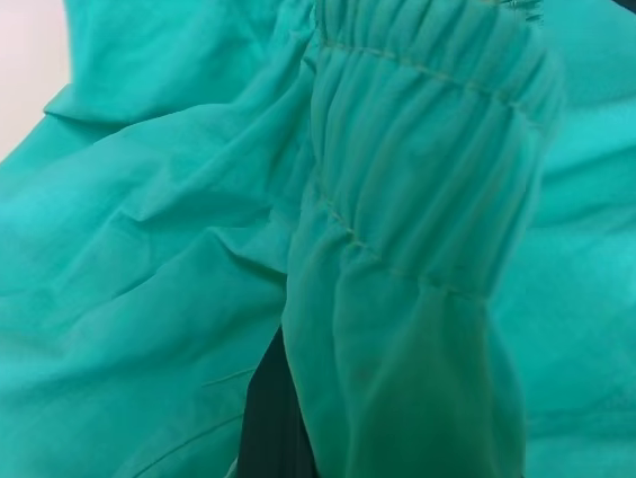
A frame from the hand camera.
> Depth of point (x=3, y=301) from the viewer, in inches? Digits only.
4.8
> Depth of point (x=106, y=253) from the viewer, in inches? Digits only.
4.6
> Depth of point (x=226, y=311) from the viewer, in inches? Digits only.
4.0
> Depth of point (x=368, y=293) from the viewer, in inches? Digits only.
2.4
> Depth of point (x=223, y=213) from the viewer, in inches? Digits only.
4.4
